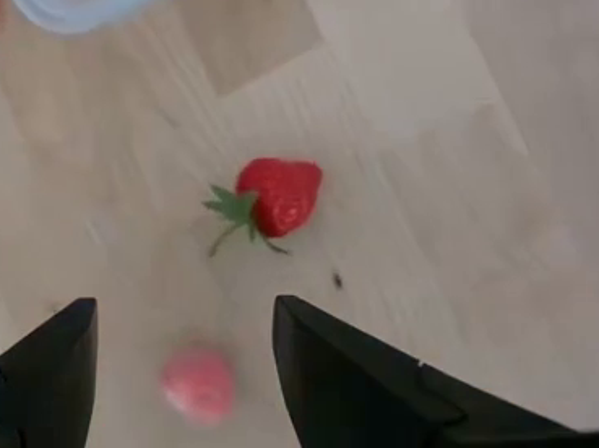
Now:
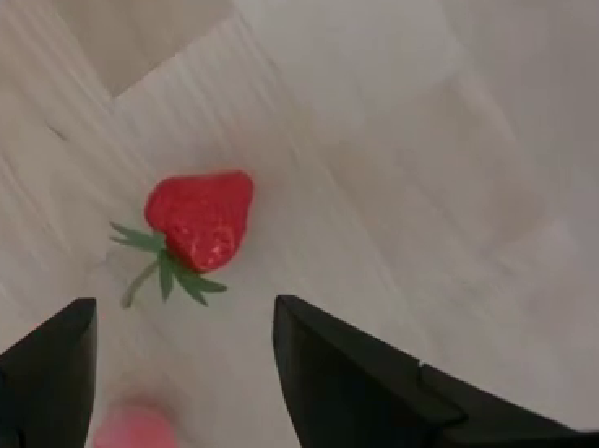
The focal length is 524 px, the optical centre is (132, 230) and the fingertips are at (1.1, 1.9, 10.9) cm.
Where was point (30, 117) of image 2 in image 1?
[148, 106]
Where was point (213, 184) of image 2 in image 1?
[292, 168]
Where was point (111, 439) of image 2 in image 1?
[178, 370]
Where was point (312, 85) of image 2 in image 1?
[377, 104]
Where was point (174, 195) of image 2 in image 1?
[263, 169]
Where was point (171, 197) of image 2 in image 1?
[261, 170]
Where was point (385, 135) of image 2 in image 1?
[430, 147]
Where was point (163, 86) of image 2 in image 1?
[260, 93]
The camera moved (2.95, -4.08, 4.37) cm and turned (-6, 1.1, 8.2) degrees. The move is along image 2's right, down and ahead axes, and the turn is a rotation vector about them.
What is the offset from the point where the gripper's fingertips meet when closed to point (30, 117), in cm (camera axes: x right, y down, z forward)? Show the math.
Same point in image 1: (148, 106)
Lens distortion: small
Corrected for the turn = (148, 106) rotated by (6, -1.1, -8.2) degrees = (116, 46)
Shift in x = 116 - 30 = 86 px
Pixels from centre = 116 - 132 = -16 px
Depth = (focal length · move right - pixels from centre · move ahead) / shift = (524 · 2.95 - (-16) · 4.37) / 86 = (1545.8 - (-69.92)) / 86 = 1615.72 / 86 = 18.8 cm
Right of the camera = (x - centre x) · depth / focal length = (30 - 132) · 18.8 / 524 = -3.7 cm
Down from the camera = (y - centre y) · depth / focal length = (117 - 230) · 18.8 / 524 = -4.1 cm
Offset = (right, down, depth) - fingertips = (-3.7, -4.1, 18.8) - (1.1, 1.9, 10.9) = (-4.8, -6.0, 7.9) cm
If I closed now, would that point be between the fingertips? no
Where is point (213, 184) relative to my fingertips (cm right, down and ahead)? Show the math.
Same point in image 1: (292, 168)
Lens distortion: small
Corrected for the turn = (292, 168) rotated by (6, -1.1, -8.2) degrees = (270, 90)
Shift in y = 90 - 184 = -94 px
Pixels from centre = 90 - 230 = -140 px
Depth = (focal length · move down - pixels from centre · move ahead) / shift = (524 · (-4.08) - (-140) · 4.37) / (-94) = (-2137.92 - (-611.8)) / (-94) = -1526.12 / (-94) = 16.2 cm
Right of the camera = (x - centre x) · depth / focal length = (213 - 132) · 16.2 / 524 = 2.5 cm
Down from the camera = (y - centre y) · depth / focal length = (184 - 230) · 16.2 / 524 = -1.4 cm
Offset = (right, down, depth) - fingertips = (2.5, -1.4, 16.2) - (1.1, 1.9, 10.9) = (1.4, -3.3, 5.3) cm
If I closed now, would that point be between the fingertips? no
